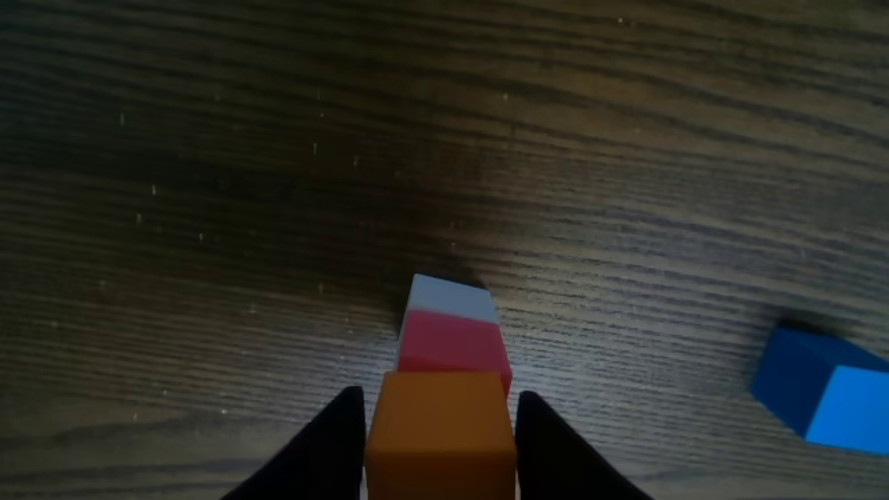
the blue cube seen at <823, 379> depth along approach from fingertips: 37mm
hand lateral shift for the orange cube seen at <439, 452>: 2mm right
